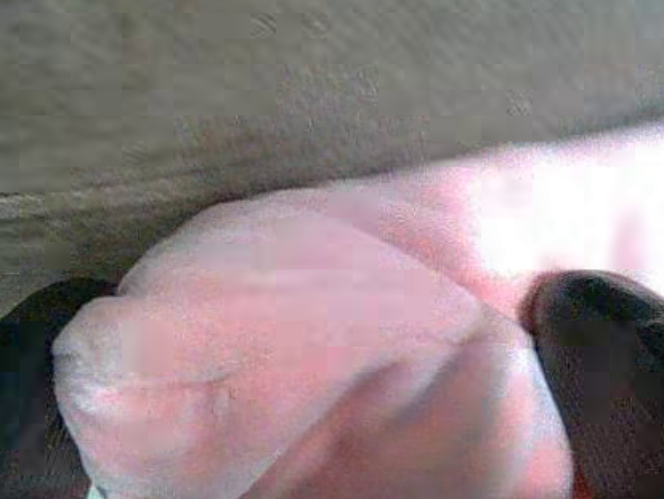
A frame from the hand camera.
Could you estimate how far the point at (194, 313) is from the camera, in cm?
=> 7.2cm.
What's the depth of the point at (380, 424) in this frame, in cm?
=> 8.3cm.
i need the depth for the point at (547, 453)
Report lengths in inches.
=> 3.6in.
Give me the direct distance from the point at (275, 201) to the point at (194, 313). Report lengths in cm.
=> 2.8cm.
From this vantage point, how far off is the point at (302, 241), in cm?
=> 8.2cm.
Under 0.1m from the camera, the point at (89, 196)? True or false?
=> True.
